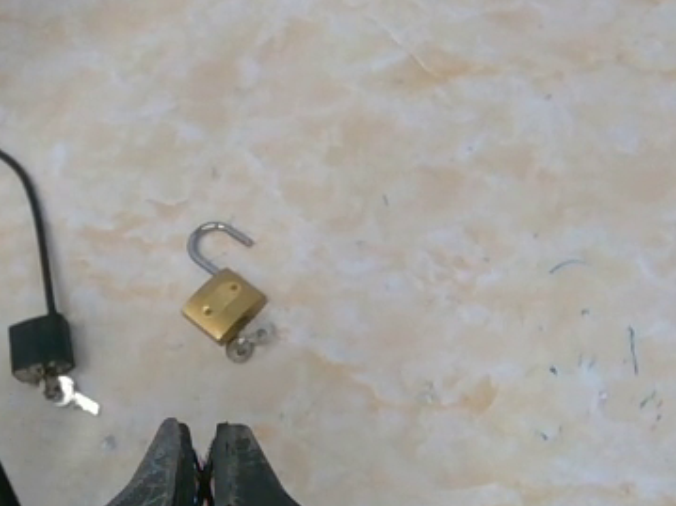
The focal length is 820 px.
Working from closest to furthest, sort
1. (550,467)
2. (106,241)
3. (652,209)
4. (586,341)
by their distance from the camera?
1. (550,467)
2. (586,341)
3. (652,209)
4. (106,241)

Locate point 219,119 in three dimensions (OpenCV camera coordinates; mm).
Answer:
(-77, -84, 519)

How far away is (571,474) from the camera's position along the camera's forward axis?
390 mm

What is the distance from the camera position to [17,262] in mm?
488

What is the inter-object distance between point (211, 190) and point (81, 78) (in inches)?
5.58

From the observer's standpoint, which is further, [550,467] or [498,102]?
[498,102]

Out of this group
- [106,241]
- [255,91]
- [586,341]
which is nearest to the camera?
[586,341]

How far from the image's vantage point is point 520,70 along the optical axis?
504mm

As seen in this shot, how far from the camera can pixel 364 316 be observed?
441 millimetres

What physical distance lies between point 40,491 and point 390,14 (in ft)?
1.19

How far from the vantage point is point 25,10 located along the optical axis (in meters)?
0.59

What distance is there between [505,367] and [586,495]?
2.83 inches

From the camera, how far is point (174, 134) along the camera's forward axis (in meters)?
0.52

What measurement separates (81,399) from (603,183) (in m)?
0.31

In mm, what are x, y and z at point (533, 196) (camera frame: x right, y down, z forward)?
(104, -30, 463)

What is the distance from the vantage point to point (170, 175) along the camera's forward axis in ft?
1.65

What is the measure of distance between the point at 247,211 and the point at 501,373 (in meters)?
0.17

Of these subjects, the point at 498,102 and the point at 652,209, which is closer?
the point at 652,209

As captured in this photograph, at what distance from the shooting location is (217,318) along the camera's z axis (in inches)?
17.25

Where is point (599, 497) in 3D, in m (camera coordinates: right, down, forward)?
(0.120, 0.114, 0.384)

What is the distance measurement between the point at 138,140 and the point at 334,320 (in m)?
0.18

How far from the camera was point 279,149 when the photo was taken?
50.1 centimetres

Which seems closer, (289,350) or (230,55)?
(289,350)
